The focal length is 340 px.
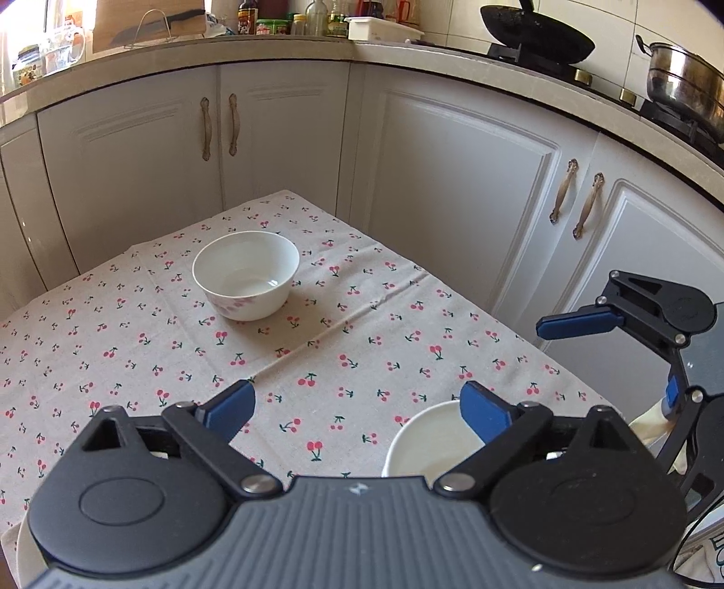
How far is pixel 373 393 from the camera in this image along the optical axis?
28.7cm

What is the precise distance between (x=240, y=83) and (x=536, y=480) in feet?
2.560

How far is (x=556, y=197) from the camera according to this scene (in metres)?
0.556

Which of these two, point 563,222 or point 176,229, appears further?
point 176,229

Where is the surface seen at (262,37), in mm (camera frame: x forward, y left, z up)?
(498, 192, 533)

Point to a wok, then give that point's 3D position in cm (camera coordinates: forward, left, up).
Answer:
[538,41], at (51.6, -41.6, 61.1)

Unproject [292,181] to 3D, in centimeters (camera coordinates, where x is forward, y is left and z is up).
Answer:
(85.6, 17.9, 33.0)

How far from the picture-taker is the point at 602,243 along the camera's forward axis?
52.6 cm

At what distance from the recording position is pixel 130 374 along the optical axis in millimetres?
265

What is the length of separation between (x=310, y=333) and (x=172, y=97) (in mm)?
562

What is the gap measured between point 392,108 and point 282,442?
78.9cm

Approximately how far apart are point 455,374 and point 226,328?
0.758ft

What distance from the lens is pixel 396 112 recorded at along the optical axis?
0.737 meters

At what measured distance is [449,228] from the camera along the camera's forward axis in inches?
31.43

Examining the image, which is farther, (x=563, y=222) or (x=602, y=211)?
(x=563, y=222)

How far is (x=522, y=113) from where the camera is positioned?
527mm

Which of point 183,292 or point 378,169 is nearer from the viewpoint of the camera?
point 183,292

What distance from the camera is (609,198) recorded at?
0.477 m
